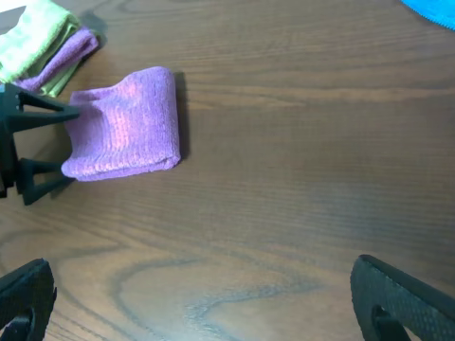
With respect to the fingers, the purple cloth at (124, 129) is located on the left.
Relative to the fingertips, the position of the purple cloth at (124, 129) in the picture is higher.
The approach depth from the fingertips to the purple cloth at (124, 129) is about 28 centimetres.
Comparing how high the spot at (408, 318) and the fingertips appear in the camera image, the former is lower.
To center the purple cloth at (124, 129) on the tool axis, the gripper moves 9 centimetres to the left and 4 centimetres down.
